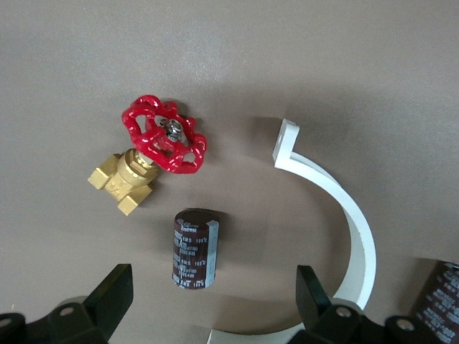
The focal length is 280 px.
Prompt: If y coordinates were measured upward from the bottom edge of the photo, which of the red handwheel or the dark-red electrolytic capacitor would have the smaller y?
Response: the dark-red electrolytic capacitor

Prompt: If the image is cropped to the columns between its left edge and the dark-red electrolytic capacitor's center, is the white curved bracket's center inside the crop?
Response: no

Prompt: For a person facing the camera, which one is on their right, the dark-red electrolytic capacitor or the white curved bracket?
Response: the dark-red electrolytic capacitor

